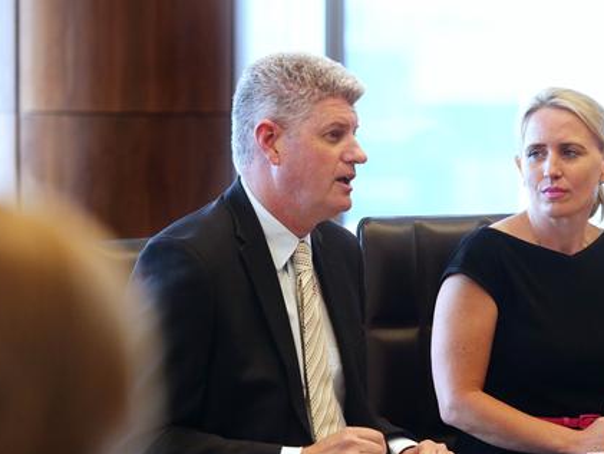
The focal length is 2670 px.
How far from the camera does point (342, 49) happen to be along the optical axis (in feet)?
40.0

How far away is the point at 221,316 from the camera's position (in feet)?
17.6

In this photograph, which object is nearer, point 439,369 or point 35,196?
point 35,196

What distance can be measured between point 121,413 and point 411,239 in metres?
5.36

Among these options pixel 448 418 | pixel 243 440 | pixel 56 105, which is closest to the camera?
pixel 243 440

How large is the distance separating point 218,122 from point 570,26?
2085 mm

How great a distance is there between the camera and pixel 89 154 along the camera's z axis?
11.0m

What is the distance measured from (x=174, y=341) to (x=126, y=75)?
592 cm

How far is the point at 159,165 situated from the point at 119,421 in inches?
384

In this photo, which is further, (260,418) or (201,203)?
(201,203)

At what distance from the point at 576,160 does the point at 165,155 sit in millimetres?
4707

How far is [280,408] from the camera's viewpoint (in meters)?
5.41

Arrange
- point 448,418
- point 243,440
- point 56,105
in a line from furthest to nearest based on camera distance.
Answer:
point 56,105
point 448,418
point 243,440

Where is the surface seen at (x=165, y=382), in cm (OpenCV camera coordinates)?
(-26, 30, 513)

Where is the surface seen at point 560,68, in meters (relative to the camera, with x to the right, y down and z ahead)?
(1.22, -0.75, 12.67)

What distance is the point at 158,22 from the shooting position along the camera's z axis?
11173mm

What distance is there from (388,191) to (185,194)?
1.37m

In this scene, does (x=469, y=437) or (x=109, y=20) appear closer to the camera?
(x=469, y=437)

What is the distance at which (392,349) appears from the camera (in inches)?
266

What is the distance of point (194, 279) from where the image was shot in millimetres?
5321

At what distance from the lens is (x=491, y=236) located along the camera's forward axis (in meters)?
6.70

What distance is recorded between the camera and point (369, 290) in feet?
22.1

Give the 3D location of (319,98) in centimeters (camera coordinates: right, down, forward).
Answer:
(4, -28, 586)
